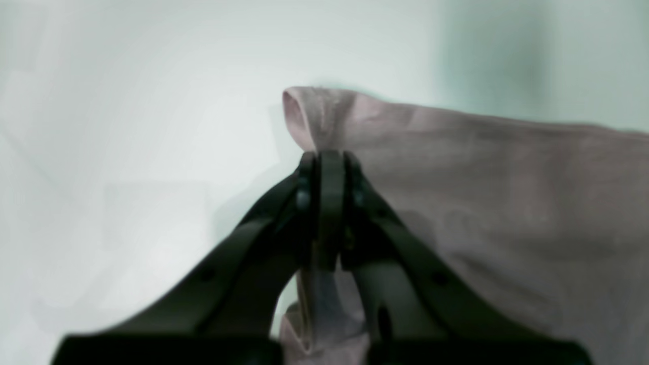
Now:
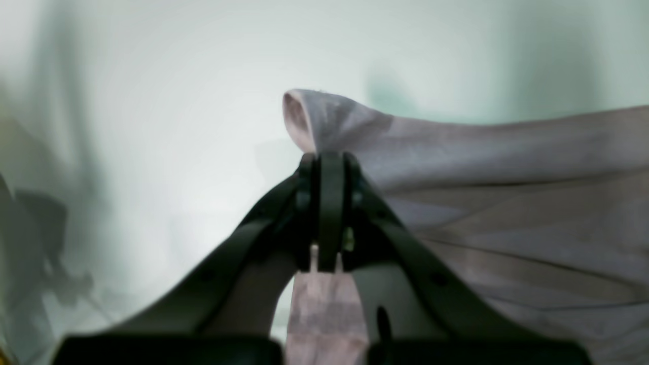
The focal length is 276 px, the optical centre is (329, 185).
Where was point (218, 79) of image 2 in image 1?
[176, 128]
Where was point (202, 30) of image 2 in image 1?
[158, 55]
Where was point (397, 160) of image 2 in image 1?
hidden
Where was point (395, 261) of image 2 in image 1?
on the gripper
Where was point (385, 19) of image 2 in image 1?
[414, 79]
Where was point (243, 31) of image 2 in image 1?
[219, 65]
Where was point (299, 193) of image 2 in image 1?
on the gripper
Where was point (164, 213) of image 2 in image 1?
[77, 310]
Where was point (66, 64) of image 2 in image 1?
out of view
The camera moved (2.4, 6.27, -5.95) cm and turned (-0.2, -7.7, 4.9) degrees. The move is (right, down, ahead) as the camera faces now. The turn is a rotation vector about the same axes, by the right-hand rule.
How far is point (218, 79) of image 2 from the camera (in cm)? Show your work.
Same point in image 1: (176, 128)
Lens distortion: small
With the camera's turn undone = (176, 128) rotated by (0.2, 7.7, -4.9) degrees = (217, 142)
Shift in y = 142 - 79 = 63 px
Pixels from centre = 142 - 185 = -43 px
Depth = (focal length × move down - pixels from centre × move ahead) / shift = (276 × 6.27 - (-43) × (-5.95)) / 63 = (1730.52 - 255.85) / 63 = 1474.67 / 63 = 23.4 cm
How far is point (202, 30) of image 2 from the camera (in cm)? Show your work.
Same point in image 1: (158, 55)
Lens distortion: small
With the camera's turn undone = (158, 55) rotated by (0.2, 7.7, -4.9) degrees = (196, 76)
Shift in y = 76 - 30 = 46 px
Pixels from centre = 76 - 185 = -109 px
Depth = (focal length × move down - pixels from centre × move ahead) / shift = (276 × 6.27 - (-109) × (-5.95)) / 46 = (1730.52 - 648.55) / 46 = 1081.97 / 46 = 23.5 cm
